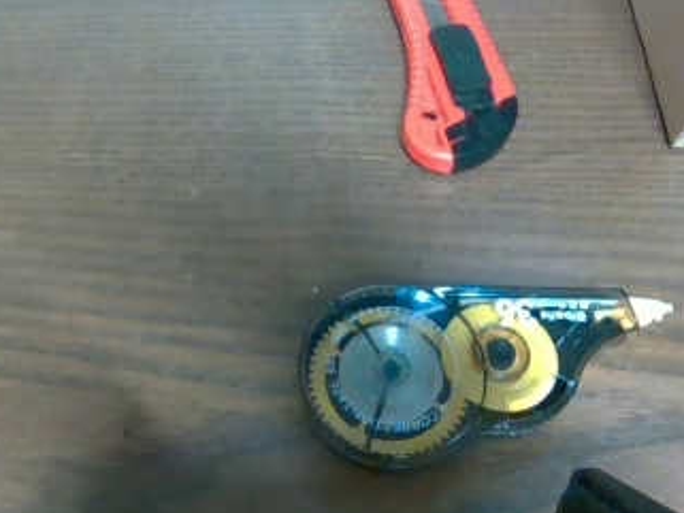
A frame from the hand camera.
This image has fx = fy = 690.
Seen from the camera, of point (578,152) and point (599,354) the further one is point (578,152).
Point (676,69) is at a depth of 24 cm.
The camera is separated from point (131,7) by 30 cm.
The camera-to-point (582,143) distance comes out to 25 cm.
